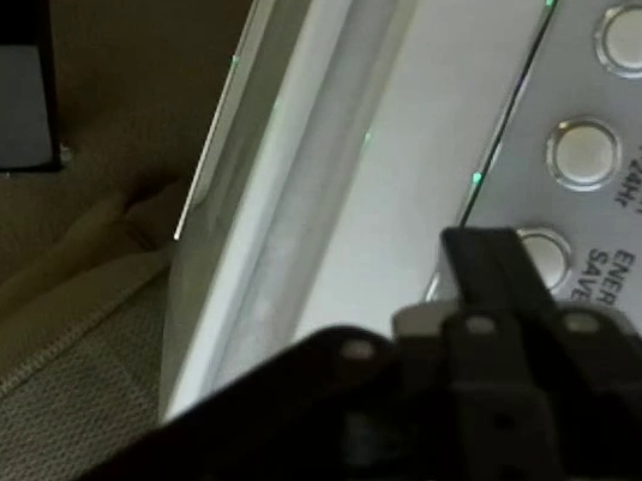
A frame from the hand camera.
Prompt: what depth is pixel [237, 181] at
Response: Looks like 238 millimeters.

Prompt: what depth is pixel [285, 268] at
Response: Looks like 224 millimeters.

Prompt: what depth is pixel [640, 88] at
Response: Looks like 180 millimeters.

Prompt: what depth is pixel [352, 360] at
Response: Looks like 118 millimeters.

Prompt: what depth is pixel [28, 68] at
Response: Looks like 913 millimeters.

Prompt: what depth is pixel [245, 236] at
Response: Looks like 218 millimeters.

